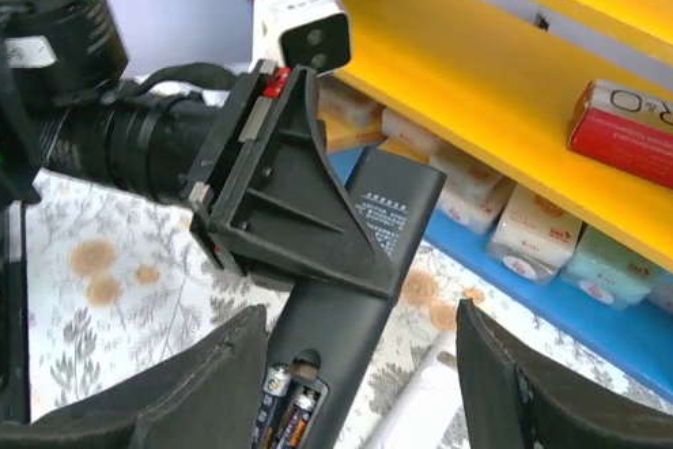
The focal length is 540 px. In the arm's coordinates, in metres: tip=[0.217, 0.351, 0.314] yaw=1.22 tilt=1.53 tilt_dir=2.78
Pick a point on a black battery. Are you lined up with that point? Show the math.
Black battery: pixel (303, 402)
Spot straight below the gripper: (336, 426)
Error right in the image ≈ -0.014 m
Error up in the image ≈ 0.008 m
Image right, in the arm's axes = (cos(yaw), sin(yaw)) = (cos(1.22), sin(1.22)) = (0.344, 0.939)
Image up, in the arm's axes = (-sin(yaw), cos(yaw)) = (-0.939, 0.344)
Move = error right × image right + error up × image up = -0.014 × (0.344, 0.939) + 0.008 × (-0.939, 0.344) = (-0.012, -0.010) m
Goal = tip + move = (0.217, 0.351) + (-0.012, -0.010) = (0.205, 0.341) m
Distance to move = √((-0.012)² + (-0.010)²) = 0.016 m
Lined up (within 0.02 m)? 0.016 < 0.02, so yes
